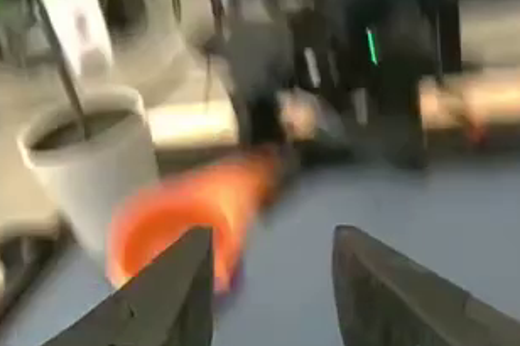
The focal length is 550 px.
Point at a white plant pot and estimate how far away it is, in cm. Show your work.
Location: (93, 173)
Endpoints: (55, 202), (150, 138)
Span in pixels = sqrt((150 - 55)**2 + (202 - 138)**2) = 115 px
Physical span ~ 11.0 cm
Depth = focal length * physical span / span in pixels = 550 * 11.0 / 115 = 52.6 cm
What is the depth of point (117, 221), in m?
0.540
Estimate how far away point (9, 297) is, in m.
0.547
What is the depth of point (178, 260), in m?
0.087
